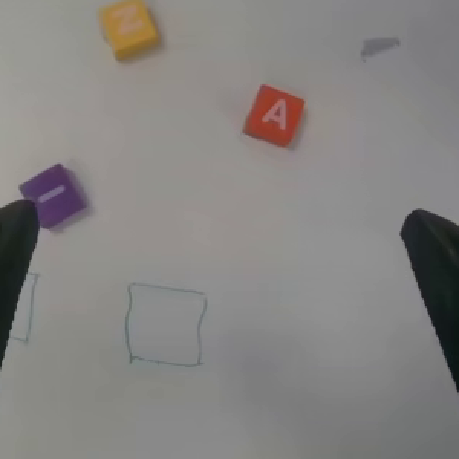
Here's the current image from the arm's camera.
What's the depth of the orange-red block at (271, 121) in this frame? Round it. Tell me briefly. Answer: 12 inches or so.
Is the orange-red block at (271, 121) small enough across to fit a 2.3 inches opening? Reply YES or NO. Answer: YES
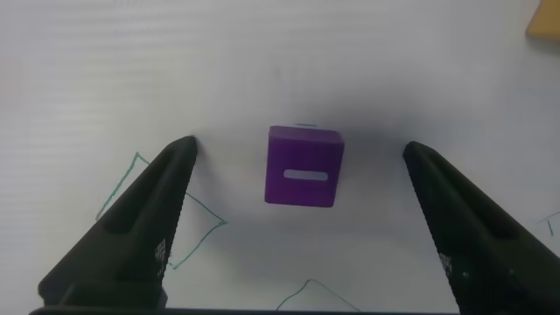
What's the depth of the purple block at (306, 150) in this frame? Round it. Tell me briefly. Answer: 4 inches or so.
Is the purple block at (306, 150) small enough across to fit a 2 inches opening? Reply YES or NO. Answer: YES
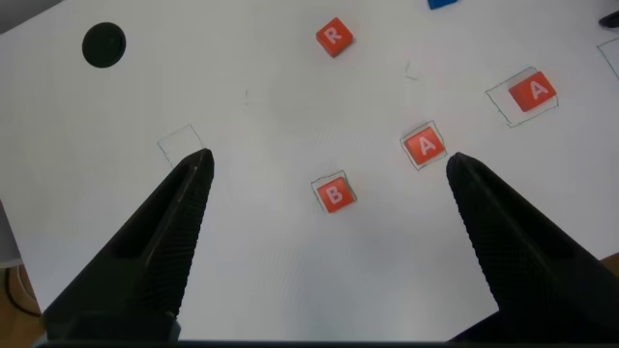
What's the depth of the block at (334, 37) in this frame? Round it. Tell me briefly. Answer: 13 inches or so.
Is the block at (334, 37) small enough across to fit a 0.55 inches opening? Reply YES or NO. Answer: NO
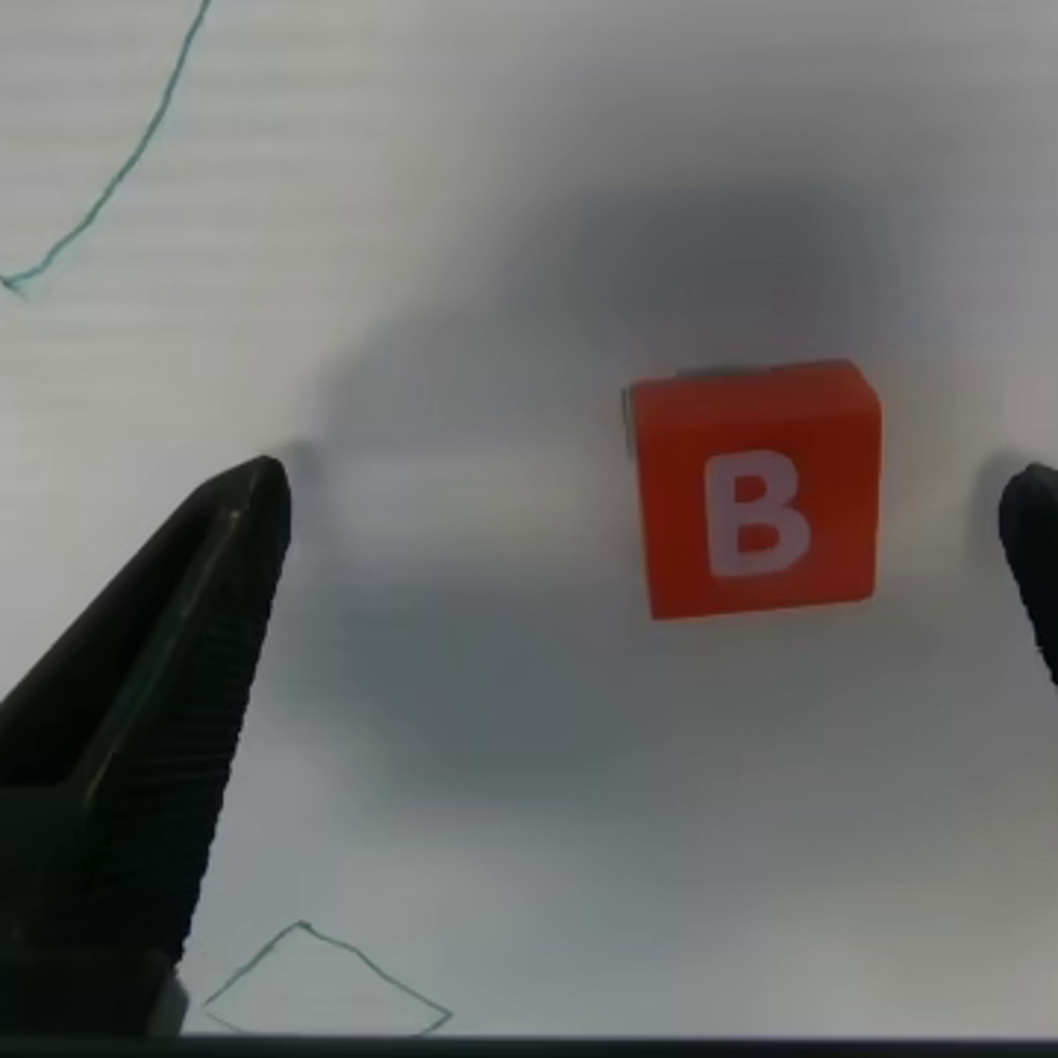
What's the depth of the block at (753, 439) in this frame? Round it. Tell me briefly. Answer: 4 inches or so.
